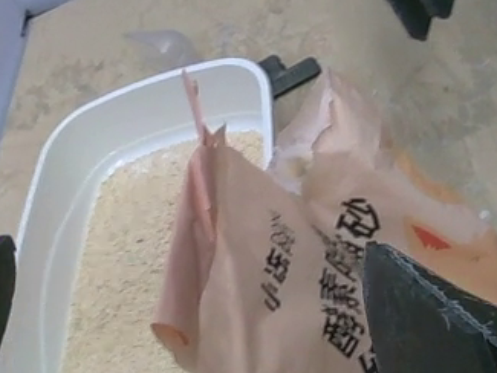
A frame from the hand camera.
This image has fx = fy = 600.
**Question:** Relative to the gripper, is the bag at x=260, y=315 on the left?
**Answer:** no

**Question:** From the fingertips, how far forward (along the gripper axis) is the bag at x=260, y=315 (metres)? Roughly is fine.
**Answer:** 0.03 m

